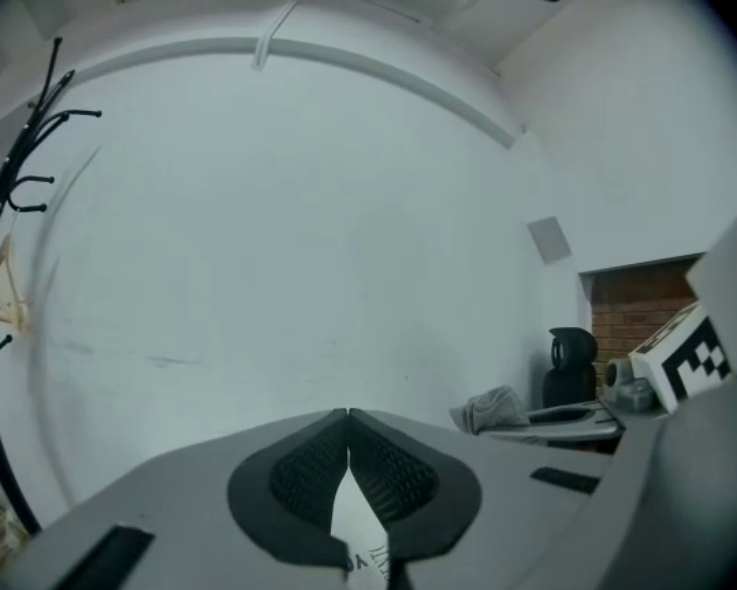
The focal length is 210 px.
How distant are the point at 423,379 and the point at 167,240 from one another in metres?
0.724

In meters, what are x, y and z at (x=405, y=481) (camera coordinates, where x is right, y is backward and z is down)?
(0.016, -0.062, 0.070)

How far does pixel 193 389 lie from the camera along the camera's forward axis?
0.319 meters

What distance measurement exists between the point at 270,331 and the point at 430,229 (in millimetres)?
523

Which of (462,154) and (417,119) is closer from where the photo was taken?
(417,119)

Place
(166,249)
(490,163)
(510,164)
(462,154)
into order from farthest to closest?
1. (510,164)
2. (490,163)
3. (462,154)
4. (166,249)

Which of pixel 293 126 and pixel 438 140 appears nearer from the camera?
pixel 293 126

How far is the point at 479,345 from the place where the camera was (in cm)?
63.7

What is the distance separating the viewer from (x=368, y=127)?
577 millimetres

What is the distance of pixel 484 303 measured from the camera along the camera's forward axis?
2.189 feet

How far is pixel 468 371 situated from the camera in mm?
607

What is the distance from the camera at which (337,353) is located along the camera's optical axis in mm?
453

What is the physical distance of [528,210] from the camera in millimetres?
911

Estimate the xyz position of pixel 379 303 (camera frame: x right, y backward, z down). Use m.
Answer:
(0.027, -0.511, 0.020)

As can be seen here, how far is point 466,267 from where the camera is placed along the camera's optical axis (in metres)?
0.650

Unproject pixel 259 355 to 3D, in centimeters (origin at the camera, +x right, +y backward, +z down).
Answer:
(-22.8, -38.7, 12.7)

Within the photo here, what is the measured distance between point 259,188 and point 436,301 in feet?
1.816

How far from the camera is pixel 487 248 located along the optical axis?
70.9cm

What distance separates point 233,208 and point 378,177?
0.400m

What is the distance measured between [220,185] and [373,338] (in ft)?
1.733

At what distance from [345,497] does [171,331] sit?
1.710 ft

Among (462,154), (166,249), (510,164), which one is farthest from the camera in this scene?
(510,164)
